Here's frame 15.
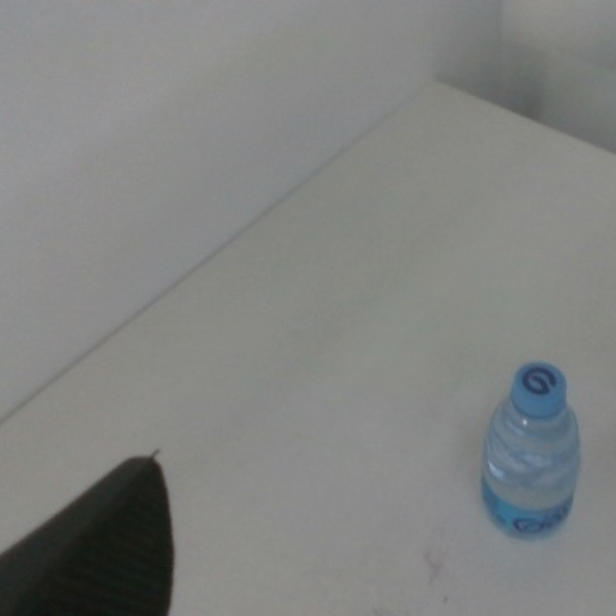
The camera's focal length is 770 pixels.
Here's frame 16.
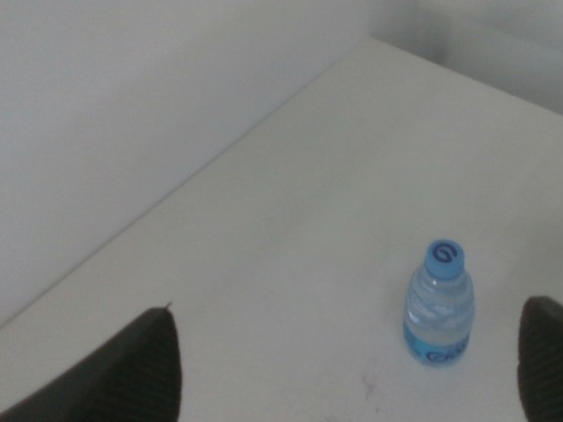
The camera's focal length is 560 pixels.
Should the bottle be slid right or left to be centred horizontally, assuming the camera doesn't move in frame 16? left
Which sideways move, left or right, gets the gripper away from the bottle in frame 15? left
